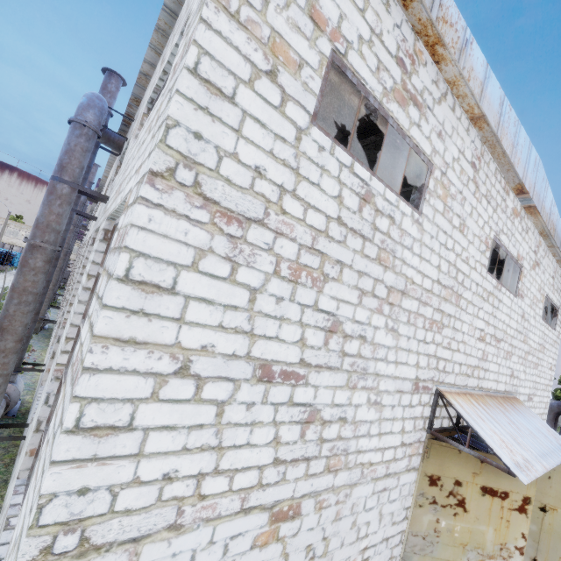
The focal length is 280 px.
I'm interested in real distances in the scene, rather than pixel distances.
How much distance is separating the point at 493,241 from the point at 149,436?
29.2 feet

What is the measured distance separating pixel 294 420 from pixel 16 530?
3.03m

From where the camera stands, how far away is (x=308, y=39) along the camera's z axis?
3.33 metres

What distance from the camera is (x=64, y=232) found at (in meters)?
10.2

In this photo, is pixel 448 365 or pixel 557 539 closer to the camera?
pixel 448 365

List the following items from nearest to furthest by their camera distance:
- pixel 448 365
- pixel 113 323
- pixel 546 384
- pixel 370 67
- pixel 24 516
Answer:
pixel 113 323 → pixel 24 516 → pixel 370 67 → pixel 448 365 → pixel 546 384

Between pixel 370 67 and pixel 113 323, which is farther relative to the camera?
pixel 370 67

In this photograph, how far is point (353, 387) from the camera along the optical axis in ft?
14.4

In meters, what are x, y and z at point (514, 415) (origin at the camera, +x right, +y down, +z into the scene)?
(6.29, 3.63, 7.52)

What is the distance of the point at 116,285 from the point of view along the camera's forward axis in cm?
238

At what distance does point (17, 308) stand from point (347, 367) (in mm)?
7597

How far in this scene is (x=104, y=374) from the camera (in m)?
2.38

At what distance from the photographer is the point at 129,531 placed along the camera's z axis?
8.54 feet

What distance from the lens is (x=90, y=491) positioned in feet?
7.85

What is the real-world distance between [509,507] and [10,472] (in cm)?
1234

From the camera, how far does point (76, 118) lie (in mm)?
6934

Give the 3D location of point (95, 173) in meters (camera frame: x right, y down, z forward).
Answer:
(-14.31, -8.29, 21.66)

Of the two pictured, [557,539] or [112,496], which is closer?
[112,496]

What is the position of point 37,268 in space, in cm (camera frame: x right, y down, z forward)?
(-585, -28, 675)

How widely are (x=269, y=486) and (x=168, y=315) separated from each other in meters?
2.62

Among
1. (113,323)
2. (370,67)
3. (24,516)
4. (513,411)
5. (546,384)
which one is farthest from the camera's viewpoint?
(546,384)

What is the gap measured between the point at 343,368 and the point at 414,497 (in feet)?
13.4

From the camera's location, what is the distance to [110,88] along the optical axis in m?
10.6
